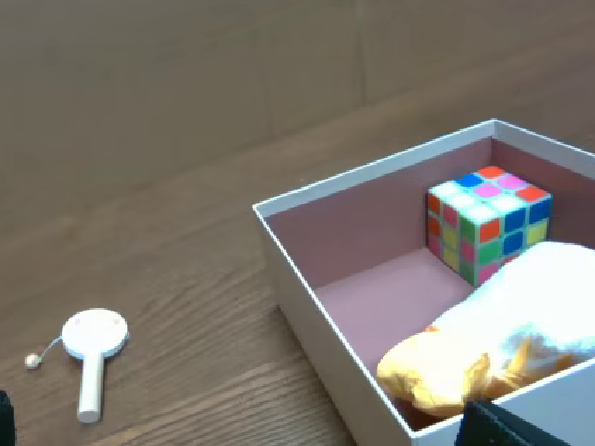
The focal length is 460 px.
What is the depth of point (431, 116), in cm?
55.5
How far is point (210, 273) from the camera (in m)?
0.411
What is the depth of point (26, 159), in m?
0.543
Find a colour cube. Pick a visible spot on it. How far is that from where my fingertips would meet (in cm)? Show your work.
Where the fingertips would meet: pixel (234, 414), depth: about 9.5 cm
Colour cube: pixel (485, 208), depth: about 30.2 cm
Forward = object depth - fingertip depth = 30.2 - 9.5 = 20.7 cm
Right of the fingertips: about 16.5 cm
Down from the fingertips: about -6.3 cm
Distance = sqrt(forward^2 + right^2 + down^2) = sqrt(20.7^2 + 16.5^2 + (-6.3)^2) = 27.2 cm
